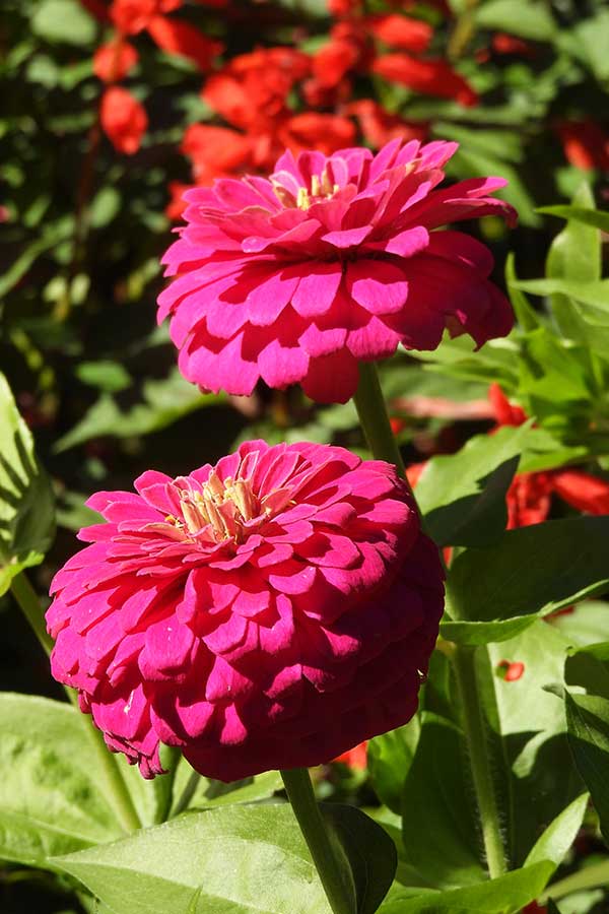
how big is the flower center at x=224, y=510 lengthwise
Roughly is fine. 3 centimetres
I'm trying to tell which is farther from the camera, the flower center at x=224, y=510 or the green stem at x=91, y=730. The green stem
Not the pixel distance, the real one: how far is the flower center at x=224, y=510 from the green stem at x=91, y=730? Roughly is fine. 12 centimetres
